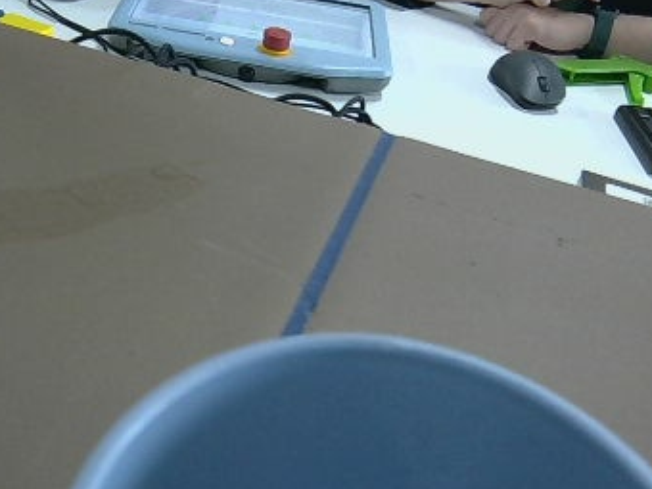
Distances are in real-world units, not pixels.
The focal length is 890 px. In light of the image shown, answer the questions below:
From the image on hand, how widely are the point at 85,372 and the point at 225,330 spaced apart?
0.072m

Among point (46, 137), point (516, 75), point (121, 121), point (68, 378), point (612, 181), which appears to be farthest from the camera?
point (516, 75)

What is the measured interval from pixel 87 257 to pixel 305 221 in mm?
132

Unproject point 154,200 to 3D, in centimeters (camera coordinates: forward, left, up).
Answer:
(49.7, 9.7, 2.5)

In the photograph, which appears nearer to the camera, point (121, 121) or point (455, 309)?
point (455, 309)

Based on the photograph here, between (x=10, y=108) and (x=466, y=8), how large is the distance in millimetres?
816

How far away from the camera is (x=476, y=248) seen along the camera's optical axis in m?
0.525

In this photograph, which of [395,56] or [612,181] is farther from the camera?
[395,56]

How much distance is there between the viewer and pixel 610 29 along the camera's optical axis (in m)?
1.113

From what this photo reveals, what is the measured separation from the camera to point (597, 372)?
45.1 centimetres

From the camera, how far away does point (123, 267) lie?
1.448 ft

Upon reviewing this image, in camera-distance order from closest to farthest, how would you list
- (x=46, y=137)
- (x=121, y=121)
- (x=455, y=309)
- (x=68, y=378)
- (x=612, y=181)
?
(x=68, y=378) < (x=455, y=309) < (x=46, y=137) < (x=121, y=121) < (x=612, y=181)

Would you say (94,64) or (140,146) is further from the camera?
(94,64)

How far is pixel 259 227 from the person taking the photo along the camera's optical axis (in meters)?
0.497

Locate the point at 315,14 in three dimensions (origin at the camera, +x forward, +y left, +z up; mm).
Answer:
(1012, 13, 262)

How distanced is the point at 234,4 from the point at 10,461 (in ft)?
2.452

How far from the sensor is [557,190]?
1.994 ft

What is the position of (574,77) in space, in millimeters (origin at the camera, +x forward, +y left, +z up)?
(1073, -291, 197)

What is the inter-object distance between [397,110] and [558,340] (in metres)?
0.479

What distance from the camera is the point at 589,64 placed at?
1.079 metres

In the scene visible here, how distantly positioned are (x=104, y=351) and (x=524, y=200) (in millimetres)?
310

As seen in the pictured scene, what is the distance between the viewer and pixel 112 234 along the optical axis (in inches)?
18.21

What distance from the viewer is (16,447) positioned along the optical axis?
13.11 inches
